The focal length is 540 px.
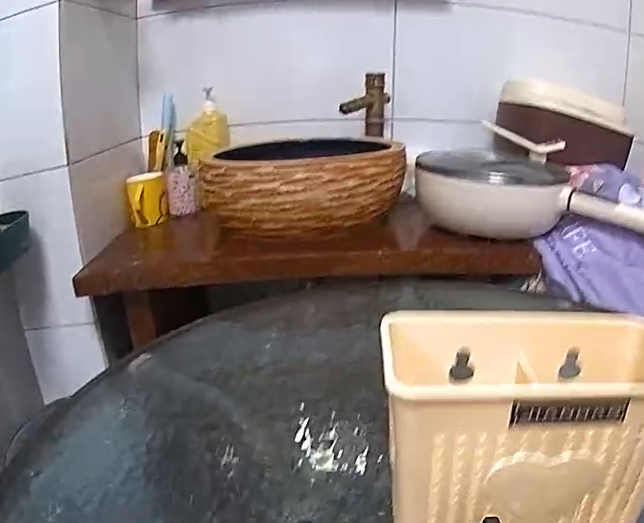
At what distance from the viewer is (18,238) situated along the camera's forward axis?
31.41 inches

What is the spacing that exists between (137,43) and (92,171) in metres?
0.396

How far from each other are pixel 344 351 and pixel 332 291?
6.43 inches

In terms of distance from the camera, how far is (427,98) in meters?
1.223

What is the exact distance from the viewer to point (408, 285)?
28.46 inches

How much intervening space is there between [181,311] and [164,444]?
601 millimetres

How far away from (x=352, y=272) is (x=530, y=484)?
0.655m

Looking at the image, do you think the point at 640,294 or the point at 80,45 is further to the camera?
the point at 80,45

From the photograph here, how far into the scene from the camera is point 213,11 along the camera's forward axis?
1.154 metres

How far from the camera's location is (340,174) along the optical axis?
85.8 cm

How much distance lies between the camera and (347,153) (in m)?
1.164

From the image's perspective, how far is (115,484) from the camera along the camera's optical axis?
0.374 meters

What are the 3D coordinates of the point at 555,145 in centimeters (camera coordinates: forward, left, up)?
(90.3, -40.7, 22.8)

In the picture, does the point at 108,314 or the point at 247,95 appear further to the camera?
the point at 247,95

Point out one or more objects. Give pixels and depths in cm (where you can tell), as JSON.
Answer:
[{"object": "cream holder", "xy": [539, 453], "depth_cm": 20.3}, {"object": "glass table", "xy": [157, 471]}]

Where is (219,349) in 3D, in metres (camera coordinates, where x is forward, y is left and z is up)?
(0.575, 0.112, -0.092)

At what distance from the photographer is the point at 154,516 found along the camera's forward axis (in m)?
0.339

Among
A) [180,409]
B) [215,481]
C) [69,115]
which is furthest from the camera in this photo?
[69,115]
